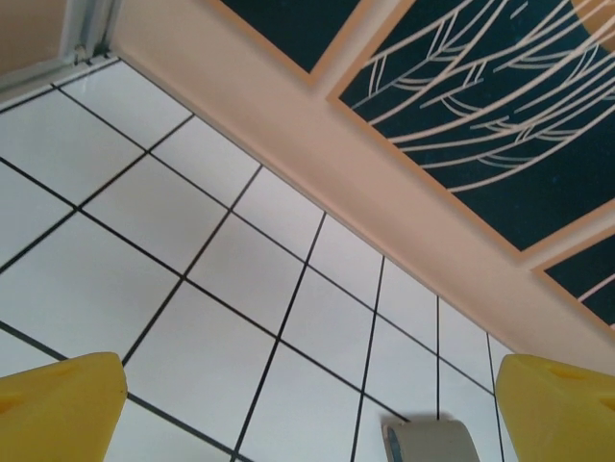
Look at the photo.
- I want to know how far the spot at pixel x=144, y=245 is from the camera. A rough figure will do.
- 32 cm from the camera.
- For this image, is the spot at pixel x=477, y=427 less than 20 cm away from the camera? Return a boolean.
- false
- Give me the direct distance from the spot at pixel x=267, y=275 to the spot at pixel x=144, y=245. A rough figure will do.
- 12 cm
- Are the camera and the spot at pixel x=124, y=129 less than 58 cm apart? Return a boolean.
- true
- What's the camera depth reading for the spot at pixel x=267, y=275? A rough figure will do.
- It's roughly 37 cm from the lens.
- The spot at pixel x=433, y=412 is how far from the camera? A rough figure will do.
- The camera is 40 cm from the spot at pixel x=433, y=412.
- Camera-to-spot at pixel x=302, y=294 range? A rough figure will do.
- It's roughly 39 cm from the lens.
